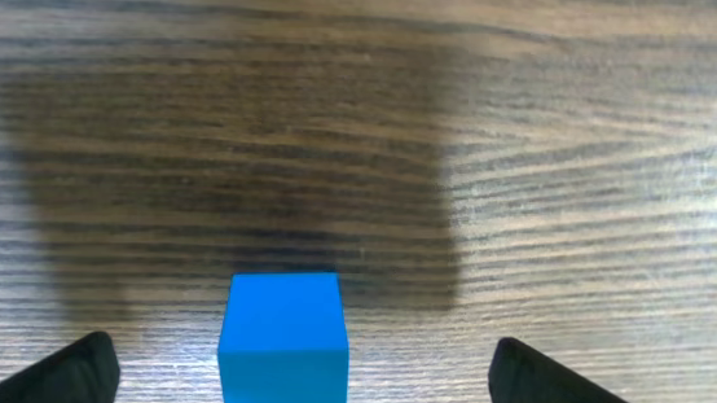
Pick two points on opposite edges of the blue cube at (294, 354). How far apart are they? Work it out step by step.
Actual size ≈ 2.5 cm
Edge pixels: (217, 356), (347, 353)
Apparent size = √((347 - 217)² + (356 - 353)²) = 130 px
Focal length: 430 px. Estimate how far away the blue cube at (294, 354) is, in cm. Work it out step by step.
Distance from the camera = focal length × actual size / apparent size = 430 × 2.5 / 130 = 8.3 cm
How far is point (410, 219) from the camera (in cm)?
9.9
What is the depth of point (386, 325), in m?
0.113
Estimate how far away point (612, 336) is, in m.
0.117
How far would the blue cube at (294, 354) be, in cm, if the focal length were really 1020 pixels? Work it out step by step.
Distance from the camera = focal length × actual size / apparent size = 1020 × 2.5 / 130 = 19.6 cm
